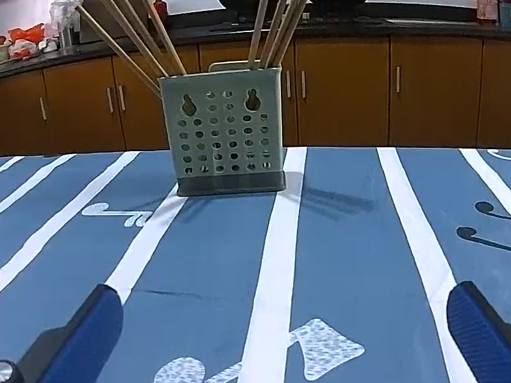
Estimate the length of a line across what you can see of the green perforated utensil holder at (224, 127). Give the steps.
True size ~ 12.7 cm
Edges: (167, 131), (281, 125)
Apparent size = sqrt((281 - 167)**2 + (131 - 125)**2) = 114 px
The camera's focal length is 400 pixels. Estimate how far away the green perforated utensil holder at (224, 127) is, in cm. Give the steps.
Depth = focal length * true size / apparent size = 400 * 12.7 / 114 = 44.6 cm
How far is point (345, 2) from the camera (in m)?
1.601
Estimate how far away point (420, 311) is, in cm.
26.2
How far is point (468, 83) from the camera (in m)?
1.496
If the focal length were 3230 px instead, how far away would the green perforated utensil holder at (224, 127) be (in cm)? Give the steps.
Depth = focal length * true size / apparent size = 3230 * 12.7 / 114 = 359.8 cm
